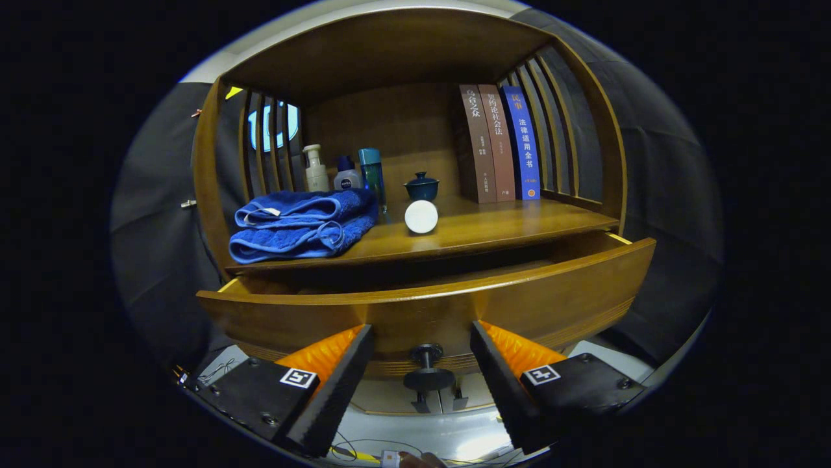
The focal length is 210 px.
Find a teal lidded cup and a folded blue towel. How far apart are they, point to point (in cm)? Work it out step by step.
Teal lidded cup: pixel (421, 187), depth ≈ 39.5 cm
Folded blue towel: pixel (302, 219), depth ≈ 20.7 cm
Gap in the image plane ≈ 16.1 cm
Depth gap = 39.5 - 20.7 = 18.8 cm
Total distance = sqrt(gap in the image plane^2 + depth gap^2) = sqrt(16.1^2 + 18.8^2) = 24.8 cm
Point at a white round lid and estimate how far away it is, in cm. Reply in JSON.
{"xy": [421, 216], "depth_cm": 22.4}
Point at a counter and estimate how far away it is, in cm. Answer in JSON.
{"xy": [519, 224], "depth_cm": 22.6}
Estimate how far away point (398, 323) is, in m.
0.130
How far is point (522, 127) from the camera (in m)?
0.297
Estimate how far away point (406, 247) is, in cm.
20.2
